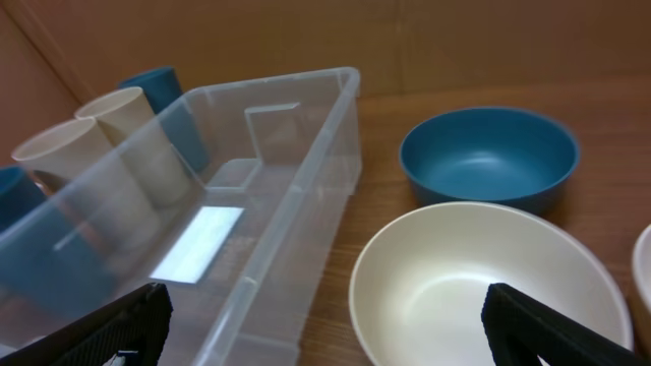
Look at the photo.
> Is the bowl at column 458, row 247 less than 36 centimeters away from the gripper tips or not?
yes
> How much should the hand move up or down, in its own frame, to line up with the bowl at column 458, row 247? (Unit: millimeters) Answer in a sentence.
The up/down offset of the bowl at column 458, row 247 from the tool axis, in the gripper's frame, is 106 millimeters down.
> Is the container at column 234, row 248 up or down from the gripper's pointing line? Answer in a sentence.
In the gripper's frame, the vertical direction toward the container at column 234, row 248 is down.
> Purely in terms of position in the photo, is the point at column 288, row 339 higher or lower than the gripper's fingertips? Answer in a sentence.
The point at column 288, row 339 is lower in the photo.
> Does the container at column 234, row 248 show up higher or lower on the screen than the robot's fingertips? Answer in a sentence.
In the camera image, the container at column 234, row 248 appears higher than the robot's fingertips.
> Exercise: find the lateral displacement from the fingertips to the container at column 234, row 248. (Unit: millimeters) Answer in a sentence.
Compared with the fingertips, the container at column 234, row 248 sits off to the side by 110 millimeters left.
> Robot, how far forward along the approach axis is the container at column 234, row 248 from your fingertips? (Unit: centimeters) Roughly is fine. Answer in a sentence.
Ignoring sideways offset, the container at column 234, row 248 is ahead of the fingertips along the tool axis by 26 centimeters.
